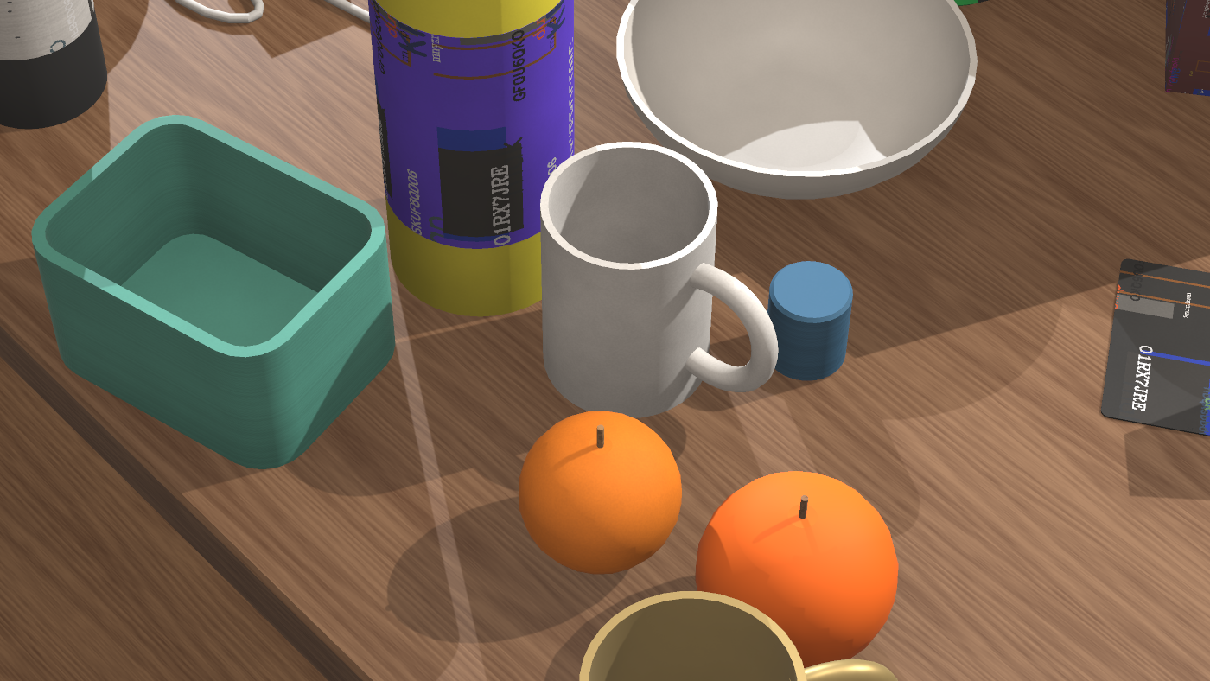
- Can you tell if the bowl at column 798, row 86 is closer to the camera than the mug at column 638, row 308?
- no
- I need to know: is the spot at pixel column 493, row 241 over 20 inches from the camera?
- yes
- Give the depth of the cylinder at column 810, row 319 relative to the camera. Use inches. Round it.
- 37 inches
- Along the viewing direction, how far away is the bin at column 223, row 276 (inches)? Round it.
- 39 inches
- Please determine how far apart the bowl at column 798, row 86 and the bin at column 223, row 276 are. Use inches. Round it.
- 10 inches
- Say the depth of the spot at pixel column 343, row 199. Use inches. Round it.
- 37 inches
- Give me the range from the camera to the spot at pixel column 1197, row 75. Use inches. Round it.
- 42 inches
